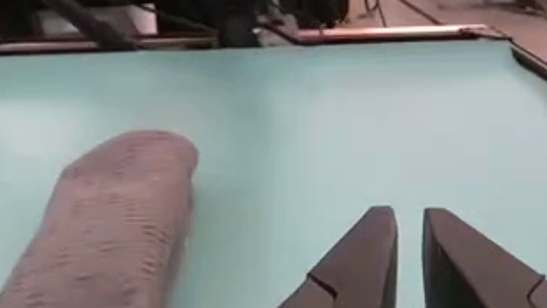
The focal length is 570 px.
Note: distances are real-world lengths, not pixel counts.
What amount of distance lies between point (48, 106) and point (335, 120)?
296mm

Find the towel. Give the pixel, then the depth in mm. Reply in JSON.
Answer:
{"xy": [96, 247], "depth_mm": 309}

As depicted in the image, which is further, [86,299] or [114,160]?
[114,160]

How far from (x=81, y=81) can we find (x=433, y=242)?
2.088ft

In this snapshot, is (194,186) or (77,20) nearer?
(194,186)

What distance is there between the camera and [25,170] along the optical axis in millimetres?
496

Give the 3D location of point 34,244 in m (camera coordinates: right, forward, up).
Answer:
(-0.125, 0.322, -0.047)

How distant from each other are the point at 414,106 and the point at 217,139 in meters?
0.21

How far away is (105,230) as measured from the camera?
12.70 inches

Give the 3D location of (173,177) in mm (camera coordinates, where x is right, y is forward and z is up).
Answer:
(-63, 385, -15)

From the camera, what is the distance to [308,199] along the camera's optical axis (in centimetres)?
43.3

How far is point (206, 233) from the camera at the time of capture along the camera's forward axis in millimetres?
404

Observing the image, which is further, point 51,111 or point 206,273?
point 51,111

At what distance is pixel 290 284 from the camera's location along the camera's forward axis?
350 millimetres

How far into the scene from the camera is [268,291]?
34.7cm

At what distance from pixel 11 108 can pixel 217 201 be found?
0.30 metres

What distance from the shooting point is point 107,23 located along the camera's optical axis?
75.5cm

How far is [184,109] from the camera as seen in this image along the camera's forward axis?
59.2 centimetres
